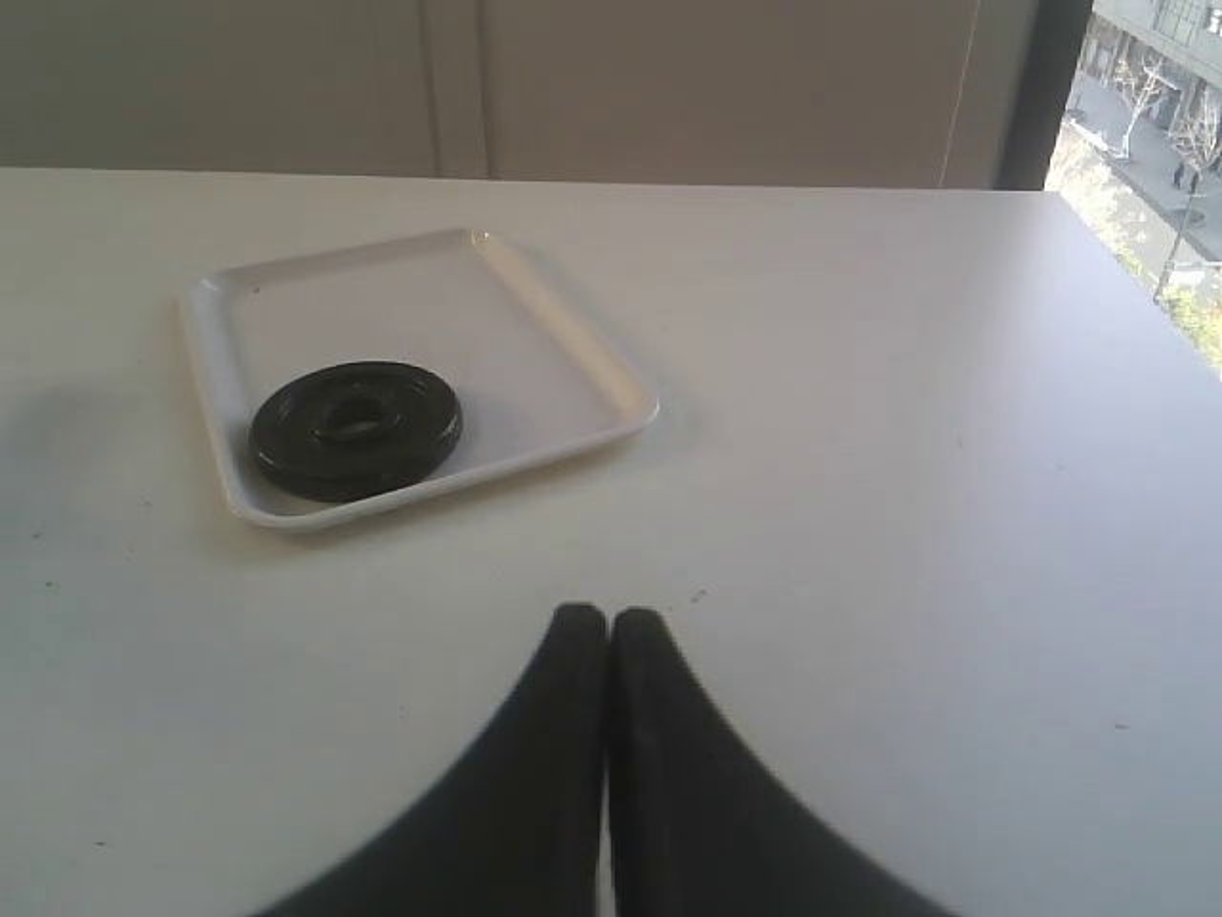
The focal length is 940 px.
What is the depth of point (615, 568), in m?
0.37
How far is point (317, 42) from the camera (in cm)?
70.0
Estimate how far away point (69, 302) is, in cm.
58.9
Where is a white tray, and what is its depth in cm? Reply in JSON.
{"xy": [451, 304], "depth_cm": 55.1}
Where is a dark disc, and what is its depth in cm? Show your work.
Location: (354, 430)
Endpoints: (254, 457), (459, 401)
Span in pixels = sqrt((459 - 254)^2 + (457 - 401)^2) = 213 px
Real span ≈ 9.2 cm
Depth = focal length * real span / span in pixels = 940 * 9.2 / 213 = 40.6 cm
